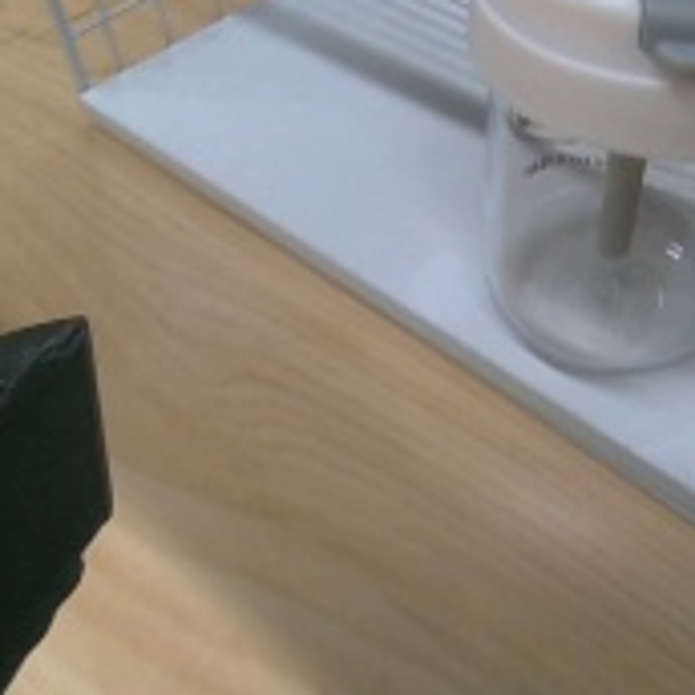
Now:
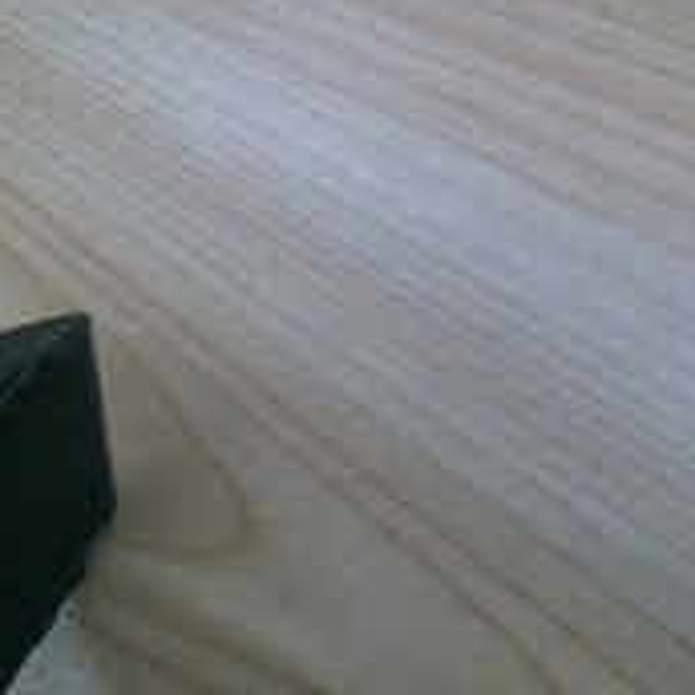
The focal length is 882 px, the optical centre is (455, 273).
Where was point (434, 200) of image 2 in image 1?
out of view
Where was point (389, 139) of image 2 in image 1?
out of view
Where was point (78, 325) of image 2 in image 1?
on the gripper
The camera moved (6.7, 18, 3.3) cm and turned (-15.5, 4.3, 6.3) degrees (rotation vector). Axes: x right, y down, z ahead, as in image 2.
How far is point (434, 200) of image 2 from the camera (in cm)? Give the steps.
In image 1: out of view, so can't triangulate
Estimated depth: about 11.5 cm
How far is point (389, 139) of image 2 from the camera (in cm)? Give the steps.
In image 1: out of view, so can't triangulate
Estimated depth: about 11.9 cm
